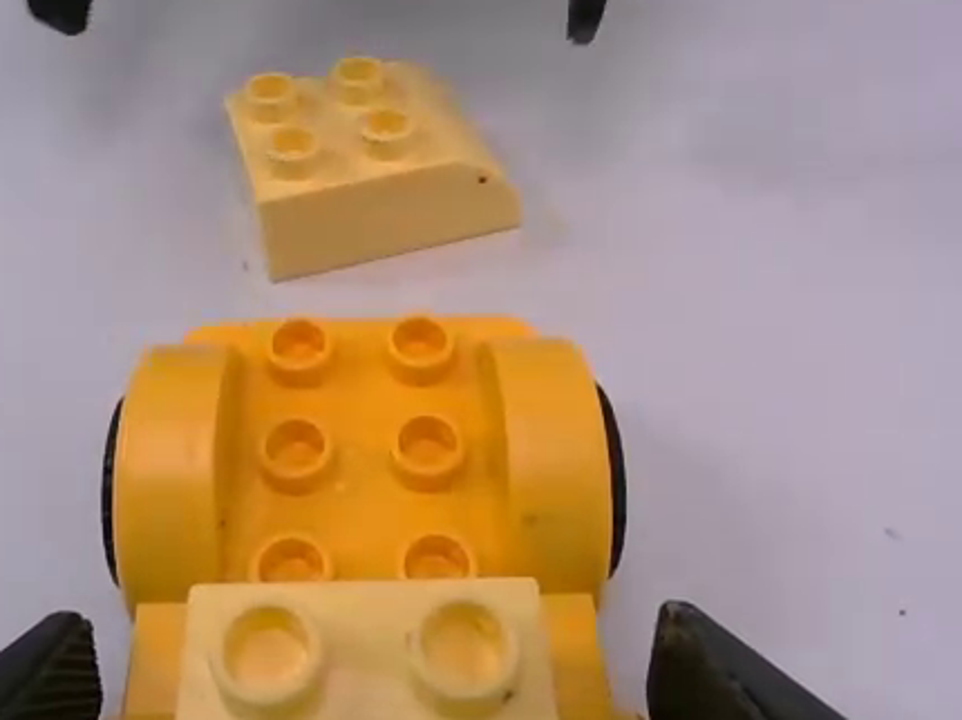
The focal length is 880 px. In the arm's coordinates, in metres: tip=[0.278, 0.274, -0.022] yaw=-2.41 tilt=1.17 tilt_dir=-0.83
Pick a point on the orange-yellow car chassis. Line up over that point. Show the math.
Orange-yellow car chassis: pixel (363, 392)
Where the gripper would land: (371, 658)
Gap right in the image ≈ -0.001 m
Gap up in the image ≈ 0.032 m
Image right, in the arm's axes = (cos(yaw), sin(yaw)) = (cos(-2.41), sin(-2.41)) = (-0.744, -0.668)
Image up, in the arm's axes = (-sin(yaw), cos(yaw)) = (0.668, -0.744)
Move = gap right * image right + gap up * image up = -0.001 * (-0.744, -0.668) + 0.032 * (0.668, -0.744) = (0.022, -0.023) m
Target = tip + move = (0.278, 0.274) + (0.022, -0.023) = (0.300, 0.251) m
Length of the move = sqrt(0.022^2 + (-0.023)^2) = 0.032 m
Lined up to begin with (within 0.02 m)? 0.032 >= 0.02, so no
